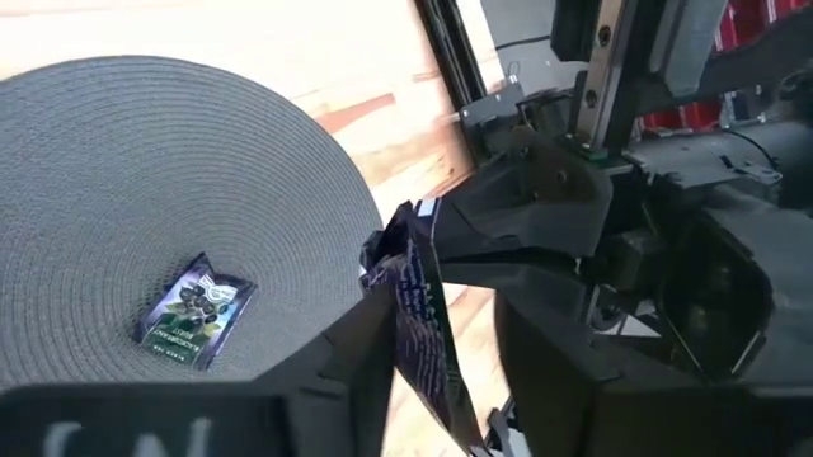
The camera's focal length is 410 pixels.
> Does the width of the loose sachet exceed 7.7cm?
nope
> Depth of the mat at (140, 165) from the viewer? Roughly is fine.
approx. 30cm
